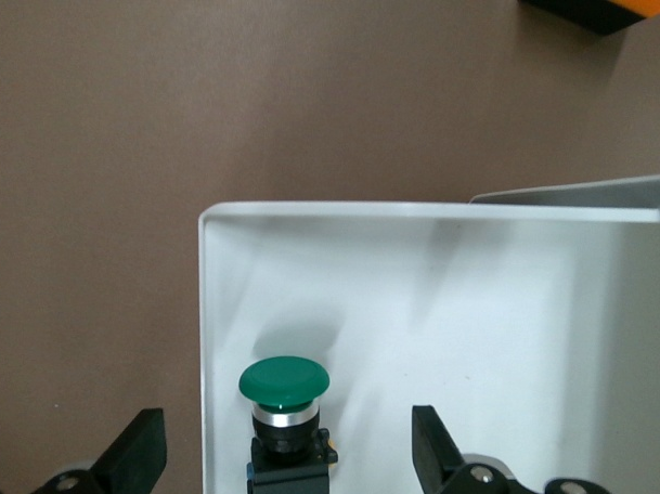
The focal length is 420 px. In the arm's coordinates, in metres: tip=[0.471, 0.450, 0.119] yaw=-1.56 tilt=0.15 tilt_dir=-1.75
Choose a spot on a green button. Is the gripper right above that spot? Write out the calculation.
Green button: pixel (285, 381)
Going straight down, the gripper lands at: (287, 410)
Gap right in the picture ≈ 0.000 m
Gap up in the picture ≈ 0.008 m
Picture right, in the arm's axes = (cos(yaw), sin(yaw)) = (cos(-1.56), sin(-1.56)) = (0.011, -1.000)
Picture up, in the arm's axes = (-sin(yaw), cos(yaw)) = (1.000, 0.011)
Move = gap right × picture right + gap up × picture up = 0.000 × (0.011, -1.000) + 0.008 × (1.000, 0.011) = (0.008, 0.000) m
New position = tip + move = (0.471, 0.450) + (0.008, 0.000) = (0.479, 0.450) m
Distance to move = √(0.008² + 0.000²) = 0.008 m
Lined up (within 0.02 m)? 0.008 < 0.02, so yes
